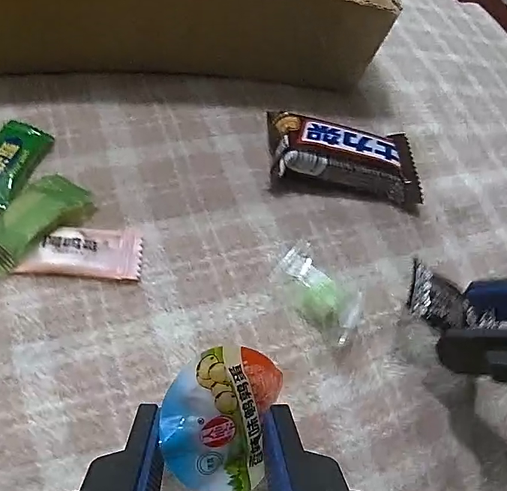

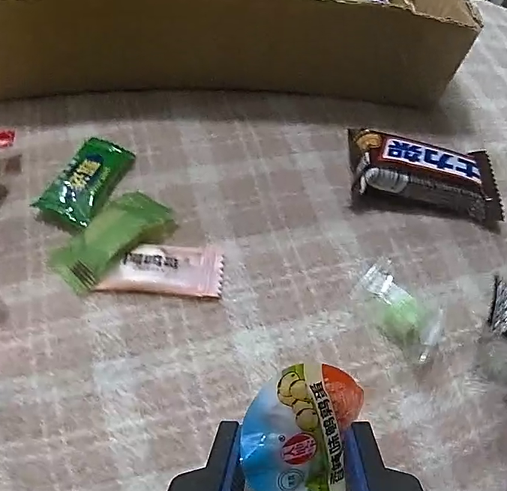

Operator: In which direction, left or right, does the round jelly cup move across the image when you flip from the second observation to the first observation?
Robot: left
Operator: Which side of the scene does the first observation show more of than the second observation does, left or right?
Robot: right
